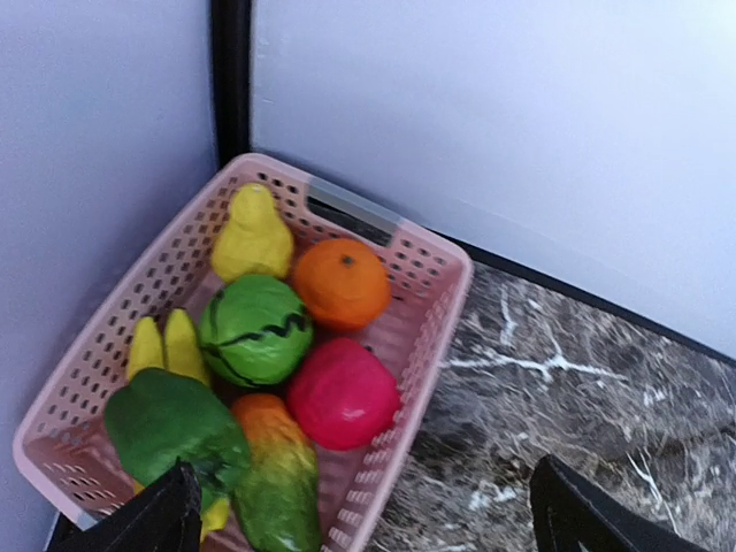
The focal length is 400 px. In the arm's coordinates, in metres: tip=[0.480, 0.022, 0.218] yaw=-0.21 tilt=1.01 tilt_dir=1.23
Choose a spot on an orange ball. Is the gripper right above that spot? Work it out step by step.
Orange ball: pixel (340, 278)
Spot straight below the gripper: (313, 497)
Error right in the image ≈ 0.011 m
Error up in the image ≈ 0.150 m
Image right, in the arm's axes = (cos(yaw), sin(yaw)) = (cos(-0.21), sin(-0.21)) = (0.978, -0.208)
Image up, in the arm's axes = (-sin(yaw), cos(yaw)) = (0.208, 0.978)
Move = error right × image right + error up × image up = 0.011 × (0.978, -0.208) + 0.150 × (0.208, 0.978) = (0.042, 0.144) m
New position = tip + move = (0.480, 0.022) + (0.042, 0.144) = (0.522, 0.166) m
Distance to move = √(0.042² + 0.144²) = 0.150 m
Lined up (within 0.02 m)? 0.150 ≥ 0.02, so no
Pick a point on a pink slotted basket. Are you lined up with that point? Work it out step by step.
Pink slotted basket: pixel (62, 451)
Spot straight below the gripper: (313, 497)
Error right in the image ≈ -0.183 m
Error up in the image ≈ 0.005 m
Image right, in the arm's axes = (cos(yaw), sin(yaw)) = (cos(-0.21), sin(-0.21)) = (0.978, -0.208)
Image up, in the arm's axes = (-sin(yaw), cos(yaw)) = (0.208, 0.978)
Move = error right × image right + error up × image up = -0.183 × (0.978, -0.208) + 0.005 × (0.208, 0.978) = (-0.178, 0.043) m
New position = tip + move = (0.480, 0.022) + (-0.178, 0.043) = (0.302, 0.065) m
Distance to move = √((-0.178)² + 0.043²) = 0.183 m
Lined up (within 0.02 m)? 0.183 ≥ 0.02, so no
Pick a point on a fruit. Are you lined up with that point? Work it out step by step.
Fruit: pixel (343, 399)
Spot straight below the gripper: (313, 497)
Error right in the image ≈ 0.014 m
Error up in the image ≈ 0.061 m
Image right, in the arm's axes = (cos(yaw), sin(yaw)) = (cos(-0.21), sin(-0.21)) = (0.978, -0.208)
Image up, in the arm's axes = (-sin(yaw), cos(yaw)) = (0.208, 0.978)
Move = error right × image right + error up × image up = 0.014 × (0.978, -0.208) + 0.061 × (0.208, 0.978) = (0.026, 0.057) m
New position = tip + move = (0.480, 0.022) + (0.026, 0.057) = (0.506, 0.079) m
Distance to move = √(0.026² + 0.057²) = 0.063 m
Lined up (within 0.02 m)? 0.063 ≥ 0.02, so no
